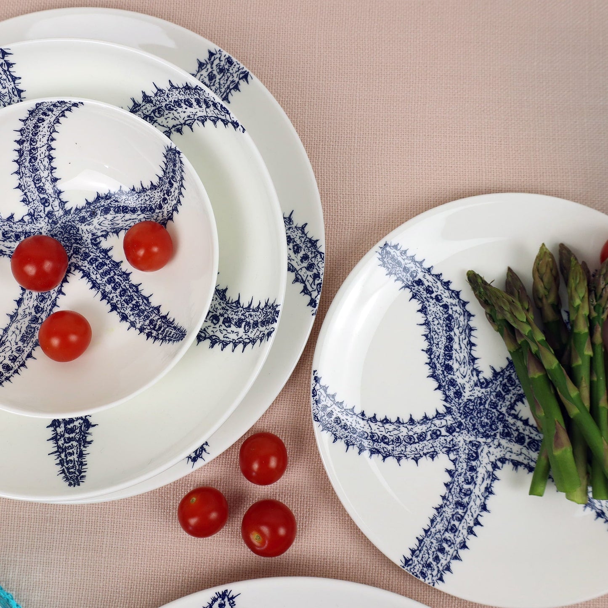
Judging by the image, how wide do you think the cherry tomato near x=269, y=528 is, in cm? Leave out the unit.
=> 2.7
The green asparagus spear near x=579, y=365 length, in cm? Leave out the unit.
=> 11.6
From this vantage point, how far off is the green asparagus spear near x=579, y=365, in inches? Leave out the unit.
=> 12.5
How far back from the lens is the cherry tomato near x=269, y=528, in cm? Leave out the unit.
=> 32.4
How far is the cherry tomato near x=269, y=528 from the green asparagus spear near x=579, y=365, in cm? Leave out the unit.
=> 16.5
